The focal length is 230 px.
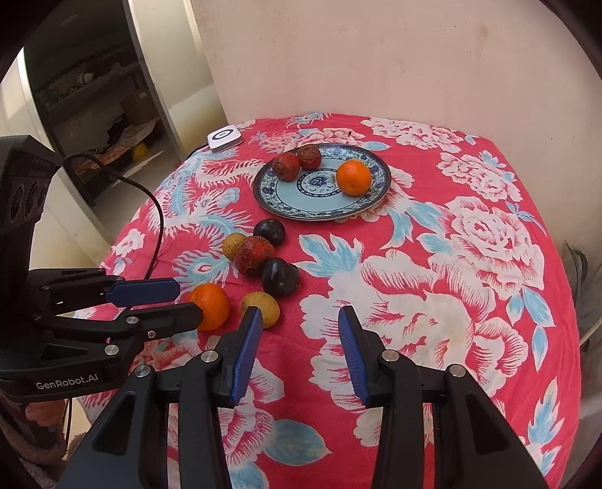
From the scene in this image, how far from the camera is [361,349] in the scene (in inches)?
3.25

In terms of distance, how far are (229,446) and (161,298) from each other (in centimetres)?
11.6

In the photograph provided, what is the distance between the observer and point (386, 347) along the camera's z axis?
132 millimetres

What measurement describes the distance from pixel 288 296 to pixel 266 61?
41.8 cm

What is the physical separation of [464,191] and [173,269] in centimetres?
32.4

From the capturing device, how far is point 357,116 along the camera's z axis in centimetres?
36.4

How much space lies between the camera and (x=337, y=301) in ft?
0.52

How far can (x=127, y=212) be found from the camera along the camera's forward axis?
1.43 meters

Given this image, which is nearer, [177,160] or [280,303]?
[280,303]

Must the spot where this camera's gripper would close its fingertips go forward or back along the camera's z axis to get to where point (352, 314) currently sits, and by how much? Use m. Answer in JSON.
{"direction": "back", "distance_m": 0.021}

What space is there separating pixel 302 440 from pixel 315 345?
0.211 ft

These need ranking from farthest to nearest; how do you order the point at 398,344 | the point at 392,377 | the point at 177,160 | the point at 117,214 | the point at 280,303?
the point at 177,160 → the point at 117,214 → the point at 280,303 → the point at 398,344 → the point at 392,377

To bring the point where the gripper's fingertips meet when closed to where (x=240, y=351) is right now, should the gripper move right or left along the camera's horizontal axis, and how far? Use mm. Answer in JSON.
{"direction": "left", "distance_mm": 25}

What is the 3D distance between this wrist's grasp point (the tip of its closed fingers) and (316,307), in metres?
0.03

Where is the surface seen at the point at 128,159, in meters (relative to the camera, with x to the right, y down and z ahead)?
(-2.202, -1.190, 2.157)

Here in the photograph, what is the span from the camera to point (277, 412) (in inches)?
4.60

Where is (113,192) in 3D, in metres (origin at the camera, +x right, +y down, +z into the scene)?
(-2.006, -0.644, 1.802)

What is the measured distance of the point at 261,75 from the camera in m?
0.34

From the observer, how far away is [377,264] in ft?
0.57

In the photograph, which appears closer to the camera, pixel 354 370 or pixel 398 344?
pixel 354 370

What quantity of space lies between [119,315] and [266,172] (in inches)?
8.70

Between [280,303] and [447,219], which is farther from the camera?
[447,219]

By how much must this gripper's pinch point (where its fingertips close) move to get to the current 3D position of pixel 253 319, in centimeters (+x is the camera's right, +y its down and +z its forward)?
(-2.4, -0.5, -2.4)

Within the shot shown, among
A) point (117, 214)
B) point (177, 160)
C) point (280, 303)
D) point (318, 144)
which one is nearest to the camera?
point (280, 303)

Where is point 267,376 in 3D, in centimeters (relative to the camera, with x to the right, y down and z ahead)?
(-2.2, 7.9, 13.3)

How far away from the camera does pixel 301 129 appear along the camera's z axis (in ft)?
1.16

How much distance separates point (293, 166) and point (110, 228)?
1.87 metres
